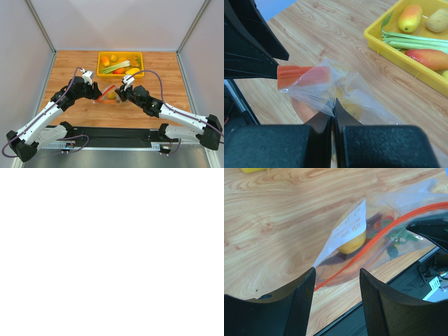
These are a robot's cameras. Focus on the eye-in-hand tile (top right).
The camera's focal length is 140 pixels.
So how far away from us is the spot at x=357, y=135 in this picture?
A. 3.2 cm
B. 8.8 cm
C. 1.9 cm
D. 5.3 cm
A

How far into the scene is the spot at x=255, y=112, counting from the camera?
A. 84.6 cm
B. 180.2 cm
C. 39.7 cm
C

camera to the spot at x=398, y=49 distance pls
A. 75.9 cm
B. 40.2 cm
B

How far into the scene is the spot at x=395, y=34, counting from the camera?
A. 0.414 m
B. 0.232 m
A

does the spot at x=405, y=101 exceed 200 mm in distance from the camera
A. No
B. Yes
B

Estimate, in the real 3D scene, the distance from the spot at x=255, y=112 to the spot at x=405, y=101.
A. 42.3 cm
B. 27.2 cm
A

